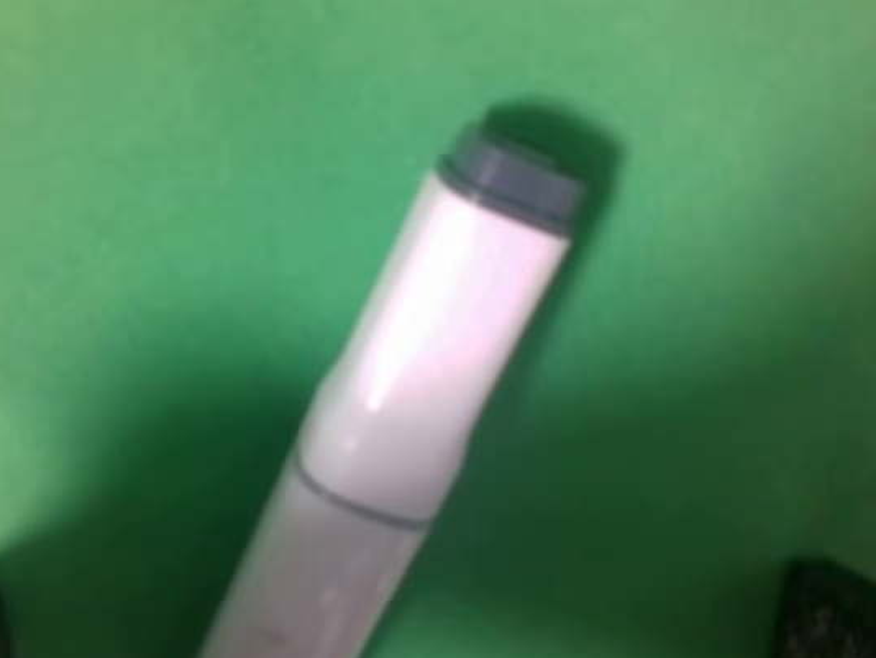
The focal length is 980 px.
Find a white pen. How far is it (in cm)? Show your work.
Position in the image: (371, 471)
Opposite edges: (302, 427), (444, 498)
Apparent size = √((444 - 302)² + (498 - 427)²) = 159 px
True size ≈ 1.6 cm
Depth = focal length · true size / apparent size = 980 · 1.6 / 159 = 9.9 cm
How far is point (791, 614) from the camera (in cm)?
11.3
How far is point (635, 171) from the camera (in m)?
0.092
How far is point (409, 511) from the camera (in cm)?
9.9
